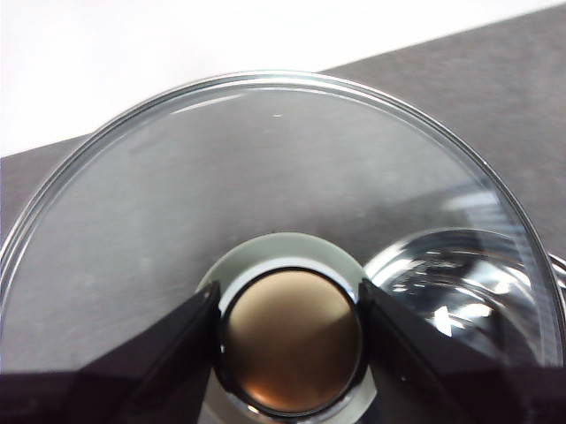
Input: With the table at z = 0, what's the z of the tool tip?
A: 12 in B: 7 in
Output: A
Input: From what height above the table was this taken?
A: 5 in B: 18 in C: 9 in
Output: B
